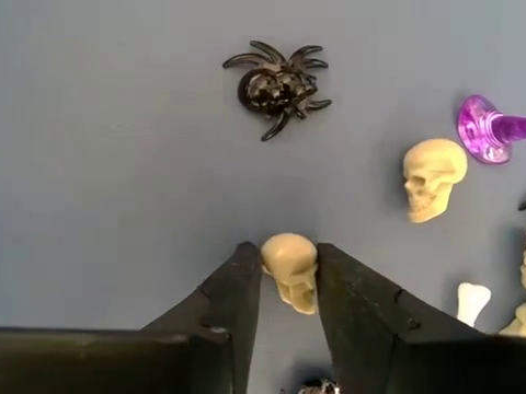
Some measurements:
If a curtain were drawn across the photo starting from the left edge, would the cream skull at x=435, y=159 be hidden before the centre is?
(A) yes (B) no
B
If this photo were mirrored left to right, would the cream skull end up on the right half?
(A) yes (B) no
B
